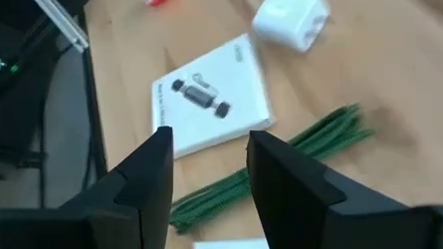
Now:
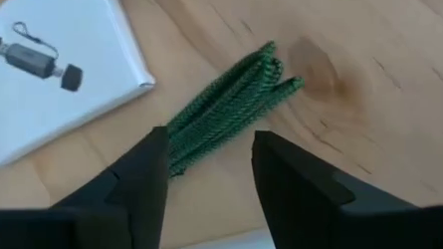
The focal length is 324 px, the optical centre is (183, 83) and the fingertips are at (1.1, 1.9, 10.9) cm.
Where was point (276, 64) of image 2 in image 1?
[358, 118]
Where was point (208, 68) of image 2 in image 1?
[312, 116]
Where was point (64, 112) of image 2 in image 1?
[211, 130]
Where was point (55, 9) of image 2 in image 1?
[221, 69]
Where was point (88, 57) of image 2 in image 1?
[236, 98]
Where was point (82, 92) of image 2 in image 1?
[226, 119]
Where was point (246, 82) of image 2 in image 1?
[335, 126]
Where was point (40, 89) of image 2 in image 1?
[201, 114]
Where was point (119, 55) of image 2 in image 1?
[256, 99]
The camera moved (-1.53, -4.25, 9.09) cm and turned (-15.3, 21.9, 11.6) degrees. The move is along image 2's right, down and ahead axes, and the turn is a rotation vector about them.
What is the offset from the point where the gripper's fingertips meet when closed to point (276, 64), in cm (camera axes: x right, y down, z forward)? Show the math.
Same point in image 1: (358, 118)
Lens distortion: small
Corrected for the turn = (358, 118) rotated by (15.3, -21.9, -11.6) degrees = (216, 11)
Disparity in x = 216 - 276 = -60 px
Pixels from centre = 216 - 183 = 33 px
Depth = (focal length × move right - pixels from centre × move ahead) / disparity = (324 × (-1.53) - 33 × 9.09) / (-60) = (-495.72 - 299.97) / (-60) = -795.69 / (-60) = 13.3 cm
Right of the camera = (x - centre x) × depth / focal length = (276 - 183) × 13.3 / 324 = 3.8 cm
Down from the camera = (y - centre y) × depth / focal length = (64 - 83) × 13.3 / 324 = -0.8 cm
Offset = (right, down, depth) - fingertips = (3.8, -0.8, 13.3) - (1.1, 1.9, 10.9) = (2.7, -2.7, 2.4) cm
Between the fingers? no
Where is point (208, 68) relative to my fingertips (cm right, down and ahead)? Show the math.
Same point in image 1: (312, 116)
Lens distortion: small
Corrected for the turn = (312, 116) rotated by (15.3, -21.9, -11.6) degrees = (178, 16)
Disparity in y = 16 - 68 = -52 px
Pixels from centre = 16 - 83 = -67 px
Depth = (focal length × move down - pixels from centre × move ahead) / disparity = (324 × (-4.25) - (-67) × 9.09) / (-52) = (-1377 - (-609.03)) / (-52) = -767.97 / (-52) = 14.8 cm
Right of the camera = (x - centre x) × depth / focal length = (208 - 183) × 14.8 / 324 = 1.1 cm
Down from the camera = (y - centre y) × depth / focal length = (68 - 83) × 14.8 / 324 = -0.7 cm
Offset = (right, down, depth) - fingertips = (1.1, -0.7, 14.8) - (1.1, 1.9, 10.9) = (0.0, -2.6, 3.9) cm
Between the fingers? no
